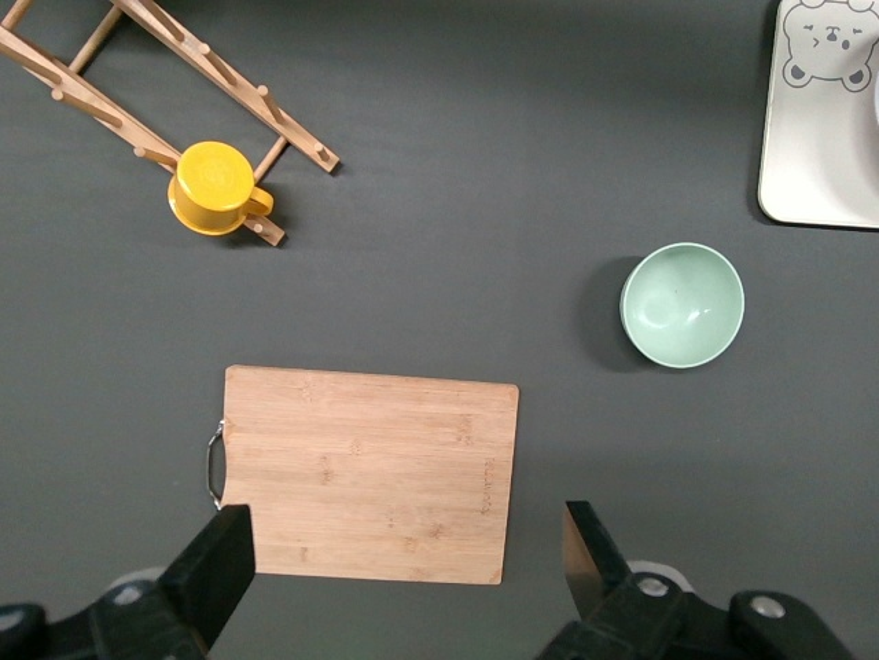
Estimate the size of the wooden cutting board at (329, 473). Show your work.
Actual size ~ 32.8 cm
Endpoints: (226, 467), (510, 486)
Size in the image = sqrt((510 - 226)**2 + (486 - 467)**2) = 285 px
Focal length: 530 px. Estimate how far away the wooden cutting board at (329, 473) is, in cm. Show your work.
Depth = focal length * actual size / size in the image = 530 * 32.8 / 285 = 61.0 cm
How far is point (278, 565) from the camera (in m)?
0.618
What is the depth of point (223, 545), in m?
0.130
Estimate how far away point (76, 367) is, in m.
0.599
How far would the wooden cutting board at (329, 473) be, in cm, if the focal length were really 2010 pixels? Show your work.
Depth = focal length * actual size / size in the image = 2010 * 32.8 / 285 = 231.3 cm
